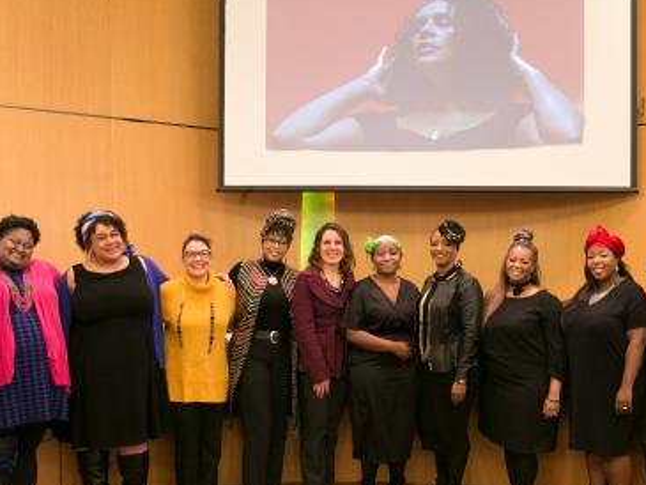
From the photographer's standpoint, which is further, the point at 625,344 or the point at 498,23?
the point at 498,23

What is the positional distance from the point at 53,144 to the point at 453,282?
235 cm

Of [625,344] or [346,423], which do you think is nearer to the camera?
[625,344]

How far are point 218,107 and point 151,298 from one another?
156cm

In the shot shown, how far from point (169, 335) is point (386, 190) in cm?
158

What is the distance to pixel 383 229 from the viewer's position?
572cm

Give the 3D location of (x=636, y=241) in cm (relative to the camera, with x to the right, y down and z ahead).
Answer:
(182, -1, 522)

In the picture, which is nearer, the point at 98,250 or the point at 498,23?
the point at 98,250

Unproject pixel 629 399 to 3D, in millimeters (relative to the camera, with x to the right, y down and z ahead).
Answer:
(1492, 763, 4359)

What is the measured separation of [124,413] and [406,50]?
2.71 metres

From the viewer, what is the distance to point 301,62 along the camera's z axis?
5.66 metres

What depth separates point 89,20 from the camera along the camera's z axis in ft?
17.8

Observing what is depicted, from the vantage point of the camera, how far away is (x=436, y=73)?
556 centimetres

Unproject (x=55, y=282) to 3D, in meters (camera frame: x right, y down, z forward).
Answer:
(-1.29, 0.20, 4.56)

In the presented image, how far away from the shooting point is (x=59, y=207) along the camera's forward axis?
5.23m

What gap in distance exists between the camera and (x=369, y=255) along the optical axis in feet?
17.2

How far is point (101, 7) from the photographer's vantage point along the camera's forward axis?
215 inches

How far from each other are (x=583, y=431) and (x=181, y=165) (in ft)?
9.38

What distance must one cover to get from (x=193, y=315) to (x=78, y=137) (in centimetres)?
133

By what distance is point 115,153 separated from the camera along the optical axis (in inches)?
215

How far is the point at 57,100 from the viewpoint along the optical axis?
5297 millimetres
